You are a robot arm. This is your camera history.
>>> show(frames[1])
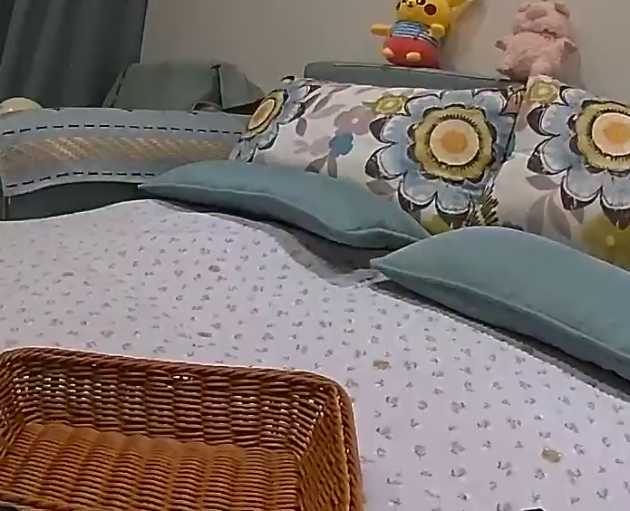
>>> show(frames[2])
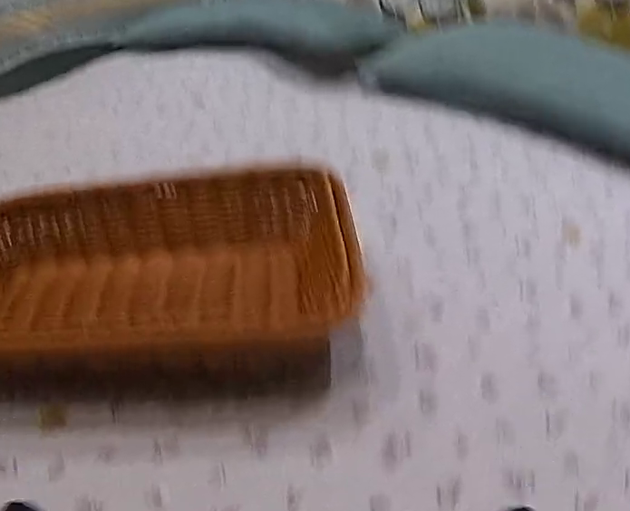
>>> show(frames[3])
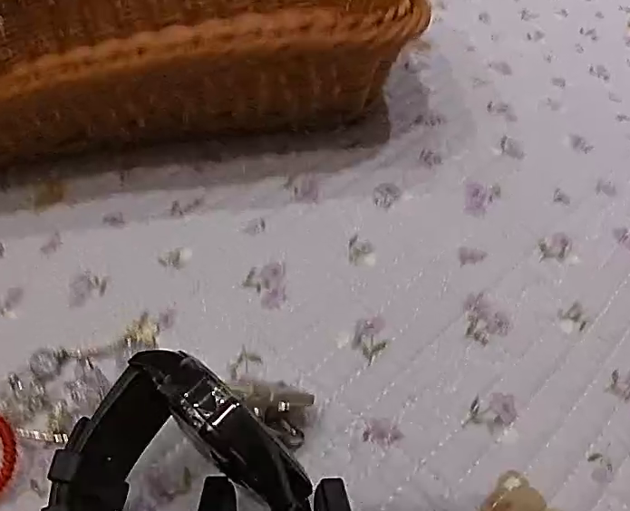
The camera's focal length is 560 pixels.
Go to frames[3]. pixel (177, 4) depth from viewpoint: 0.342 meters
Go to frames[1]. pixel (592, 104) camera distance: 0.919 meters
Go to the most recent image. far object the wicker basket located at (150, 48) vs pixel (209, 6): Pixel (209, 6)
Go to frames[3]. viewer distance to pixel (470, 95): 0.275 meters
